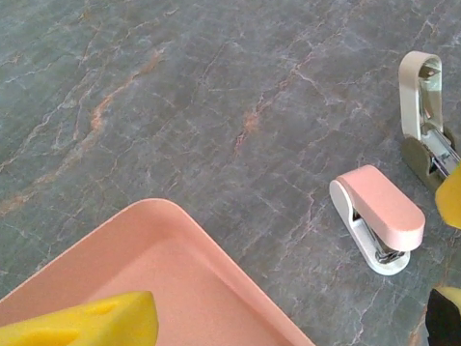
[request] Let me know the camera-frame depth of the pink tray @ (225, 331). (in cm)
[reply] It's roughly 20.9 cm from the lens.
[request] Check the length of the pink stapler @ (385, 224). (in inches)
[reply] Estimated 2.5 in.
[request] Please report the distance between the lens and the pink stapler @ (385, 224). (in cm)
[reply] Its depth is about 20.3 cm.
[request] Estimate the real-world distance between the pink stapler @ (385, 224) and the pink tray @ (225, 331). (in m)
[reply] roughly 0.106 m
